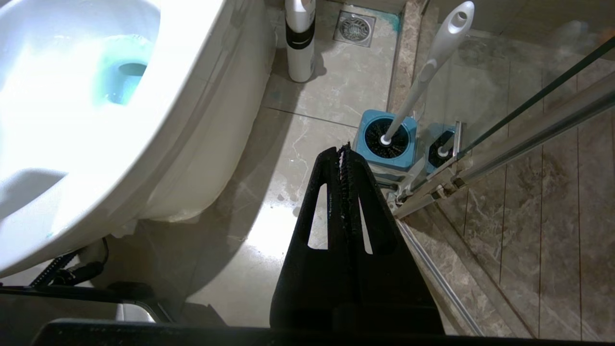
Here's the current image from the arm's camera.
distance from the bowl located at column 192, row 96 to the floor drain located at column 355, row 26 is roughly 624 millimetres
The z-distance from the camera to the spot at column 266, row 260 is 641 millimetres.
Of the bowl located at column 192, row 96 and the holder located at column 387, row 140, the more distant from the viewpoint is the holder.
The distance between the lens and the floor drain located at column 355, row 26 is 817 millimetres.
